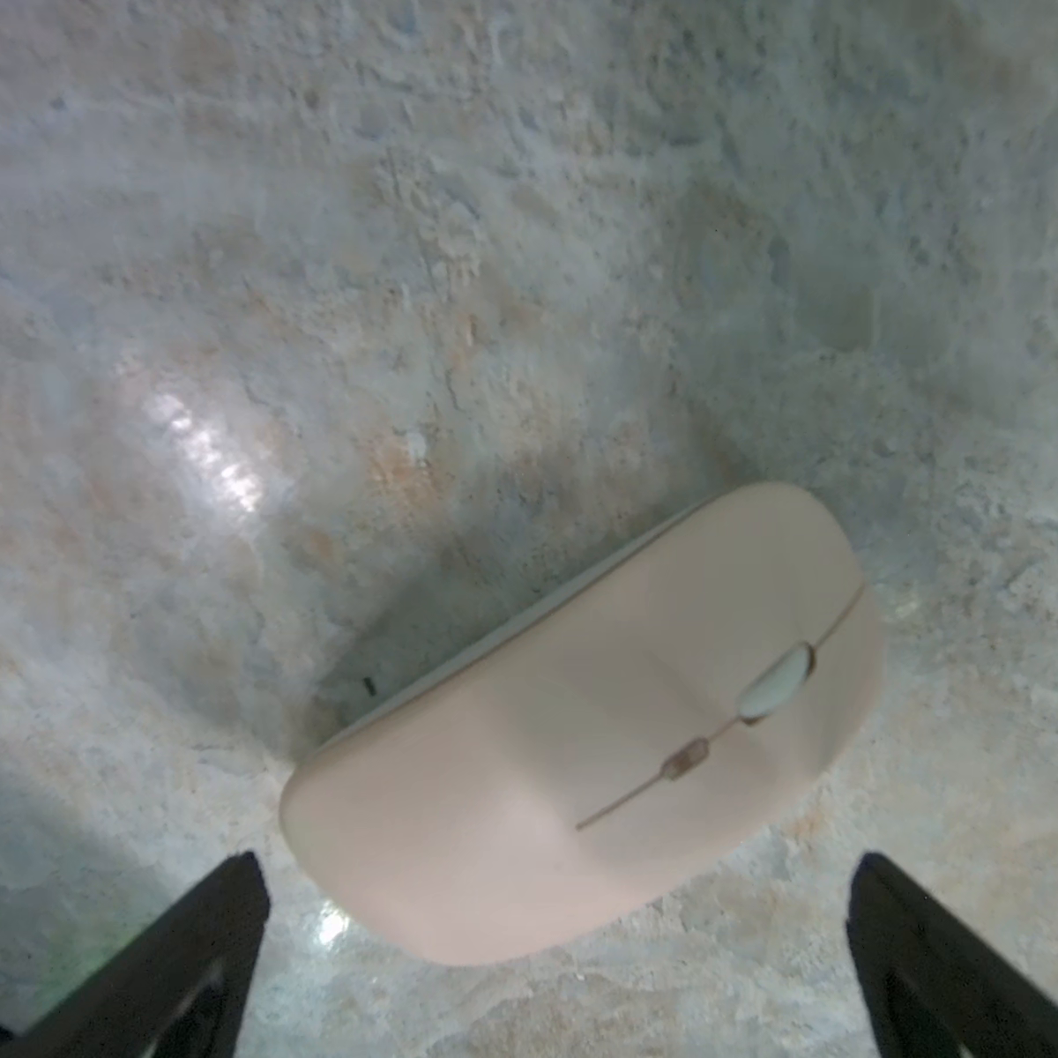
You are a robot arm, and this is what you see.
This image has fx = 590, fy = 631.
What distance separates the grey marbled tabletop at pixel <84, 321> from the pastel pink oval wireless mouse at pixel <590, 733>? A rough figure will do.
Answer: ~9 centimeters
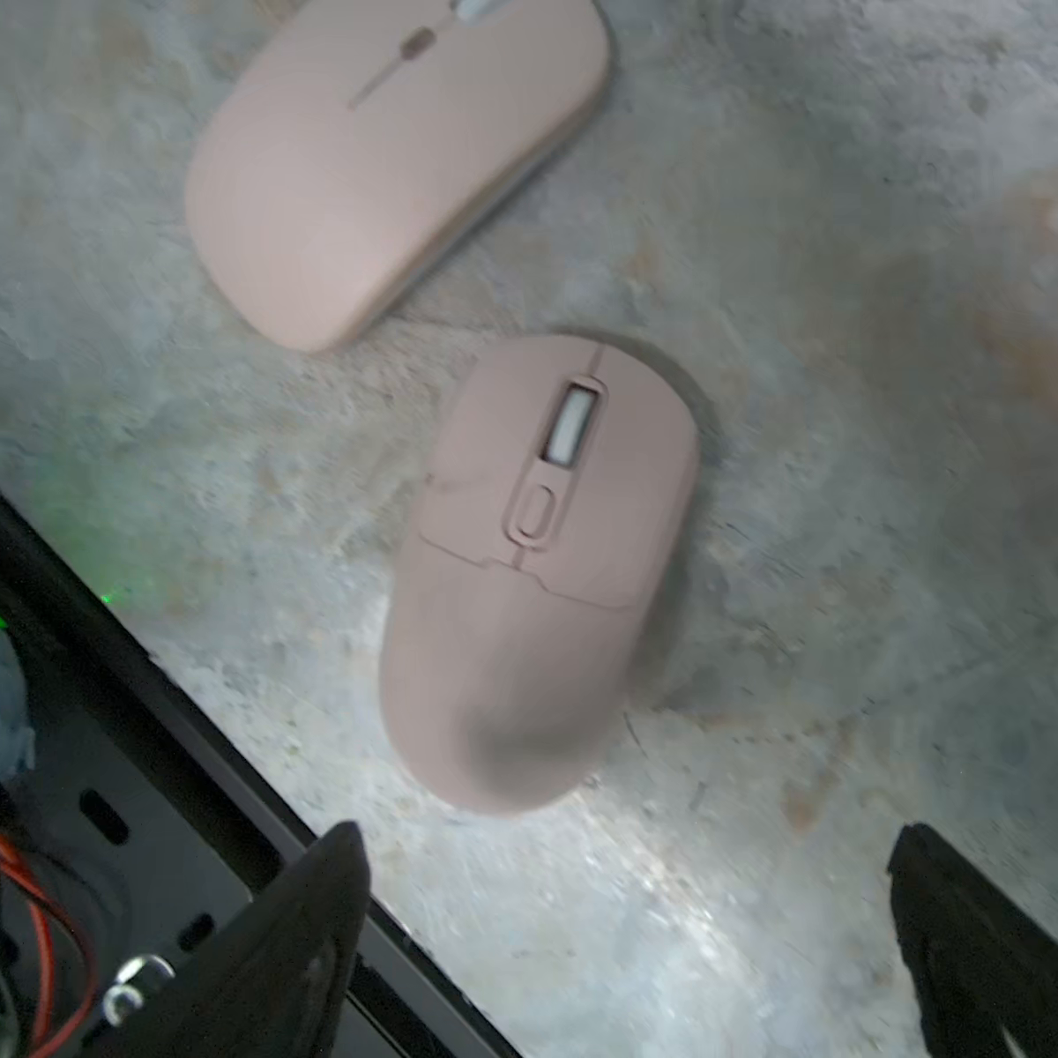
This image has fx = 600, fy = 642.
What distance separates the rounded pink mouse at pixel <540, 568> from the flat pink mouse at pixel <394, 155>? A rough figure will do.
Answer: ~9 centimeters
